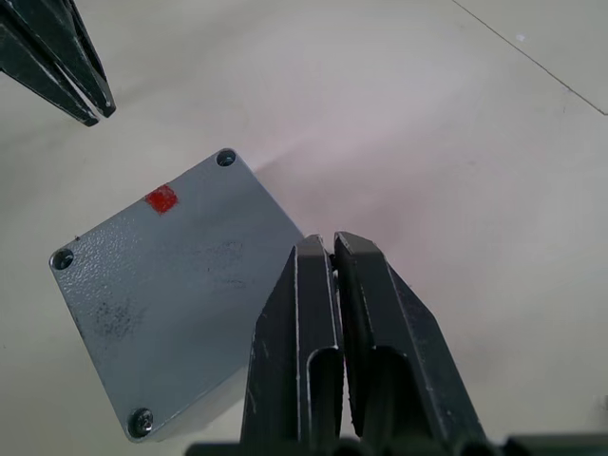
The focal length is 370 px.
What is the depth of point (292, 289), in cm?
7.3
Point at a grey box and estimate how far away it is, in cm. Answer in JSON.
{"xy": [165, 285], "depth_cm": 12.2}
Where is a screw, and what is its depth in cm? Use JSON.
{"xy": [142, 418], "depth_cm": 10.6}
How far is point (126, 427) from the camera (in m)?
0.104
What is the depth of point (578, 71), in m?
0.214
